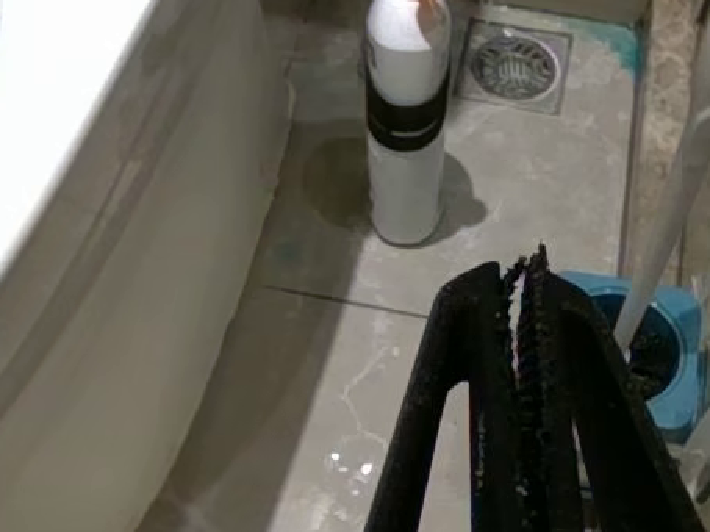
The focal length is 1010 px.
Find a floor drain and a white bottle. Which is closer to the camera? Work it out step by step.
Floor drain: at (513, 68), depth: about 96.0 cm
White bottle: at (410, 21), depth: about 65.8 cm
Depths: 65.8 < 96.0
Answer: white bottle
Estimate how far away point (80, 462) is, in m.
0.646
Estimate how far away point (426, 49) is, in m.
0.672
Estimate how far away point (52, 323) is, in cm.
43.2
